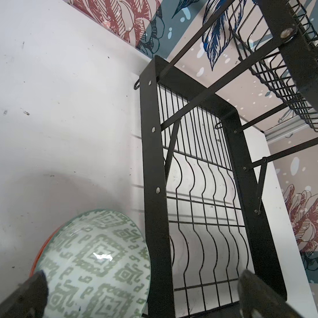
How far ahead, along the approach direction, is the grey-green bowl at [100, 277] from the gripper fingers?
1: 0.06 meters
2: 0.09 meters

2

With 0.1 meters more along my pointing direction, would I still be short of the dish rack at [154, 167]?
1: No
2: Yes

2

sideways offset the grey-green bowl at [100, 277] vs gripper
1: right by 0.05 meters
2: left by 0.05 meters

2

